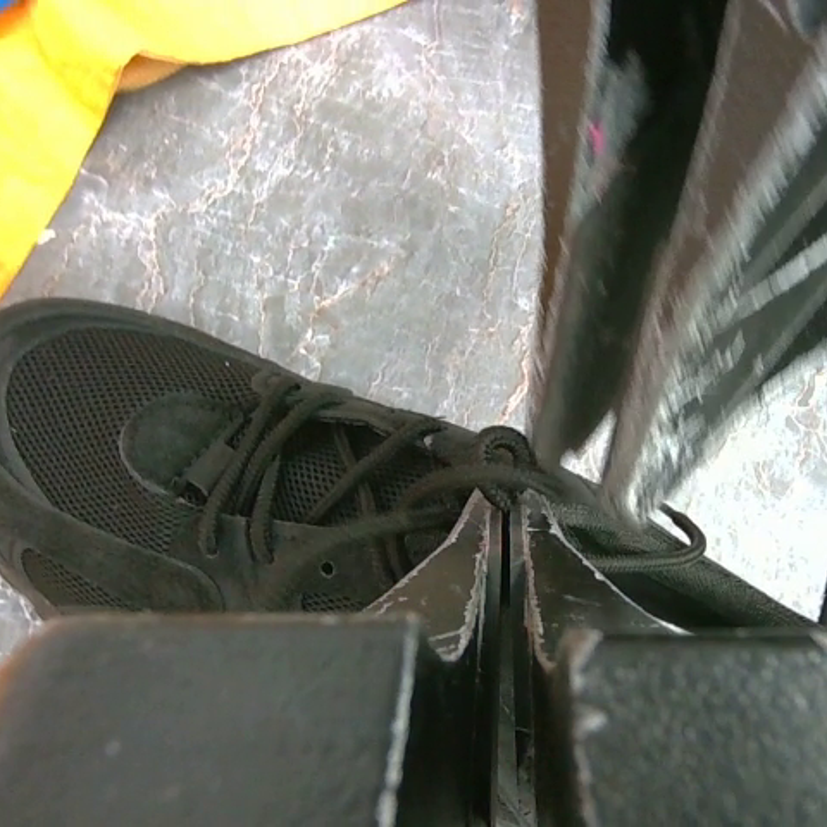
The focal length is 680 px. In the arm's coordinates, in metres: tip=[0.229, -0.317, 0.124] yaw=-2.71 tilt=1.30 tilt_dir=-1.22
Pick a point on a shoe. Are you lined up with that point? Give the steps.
Shoe: pixel (152, 469)
Where the gripper would land if it went straight down: (427, 585)
Error right in the image ≈ -0.081 m
Error up in the image ≈ 0.012 m
Image right, in the arm's axes = (cos(yaw), sin(yaw)) = (cos(-2.71), sin(-2.71)) = (-0.908, -0.418)
Image up, in the arm's axes = (-sin(yaw), cos(yaw)) = (0.418, -0.908)
Move = error right * image right + error up * image up = -0.081 * (-0.908, -0.418) + 0.012 * (0.418, -0.908) = (0.079, 0.023) m
Target = tip + move = (0.229, -0.317) + (0.079, 0.023) = (0.308, -0.294) m
Length of the move = sqrt(0.079^2 + 0.023^2) = 0.082 m
Lined up (within 0.02 m)? 0.082 >= 0.02, so no
